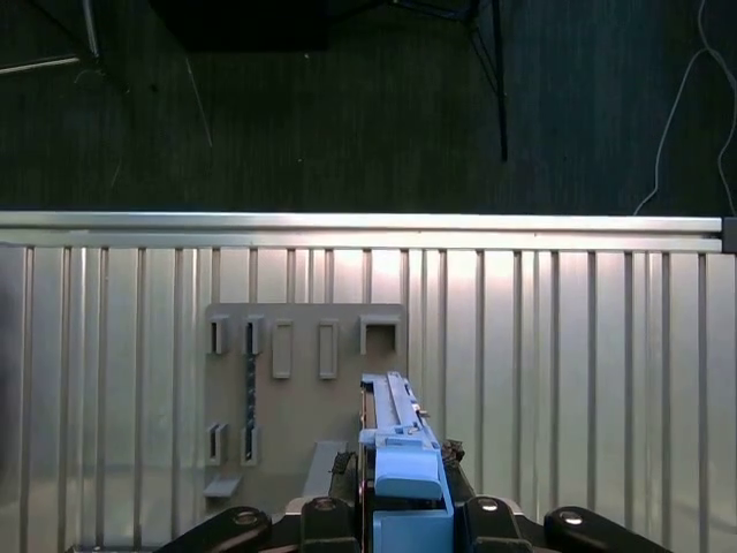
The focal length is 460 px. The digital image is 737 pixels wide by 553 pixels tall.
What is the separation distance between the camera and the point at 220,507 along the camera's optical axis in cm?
43.9

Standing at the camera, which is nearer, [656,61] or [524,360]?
[524,360]

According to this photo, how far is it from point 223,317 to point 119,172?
1.085 meters

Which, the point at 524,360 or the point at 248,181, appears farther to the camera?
the point at 248,181

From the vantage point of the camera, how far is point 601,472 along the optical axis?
474mm

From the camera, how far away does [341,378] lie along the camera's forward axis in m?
0.464

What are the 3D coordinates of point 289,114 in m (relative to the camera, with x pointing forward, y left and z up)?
(1.309, 0.228, 0.482)

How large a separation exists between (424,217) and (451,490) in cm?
37.5

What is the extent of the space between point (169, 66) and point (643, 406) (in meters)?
1.423

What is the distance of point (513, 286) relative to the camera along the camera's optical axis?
1.572ft

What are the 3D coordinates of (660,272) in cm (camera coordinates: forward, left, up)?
(47.9, -31.0, 1.0)

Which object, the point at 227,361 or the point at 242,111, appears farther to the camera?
the point at 242,111

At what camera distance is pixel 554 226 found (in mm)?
478

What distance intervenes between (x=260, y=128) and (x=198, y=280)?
951mm

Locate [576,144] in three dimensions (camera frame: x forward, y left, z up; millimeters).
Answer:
(1319, -606, 400)

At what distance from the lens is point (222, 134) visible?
51.48 inches

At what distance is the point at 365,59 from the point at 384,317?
1.095 meters

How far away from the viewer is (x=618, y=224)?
47.9 cm

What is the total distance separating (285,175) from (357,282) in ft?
2.990

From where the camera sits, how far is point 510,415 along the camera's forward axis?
475 millimetres

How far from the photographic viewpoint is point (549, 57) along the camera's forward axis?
4.349 feet
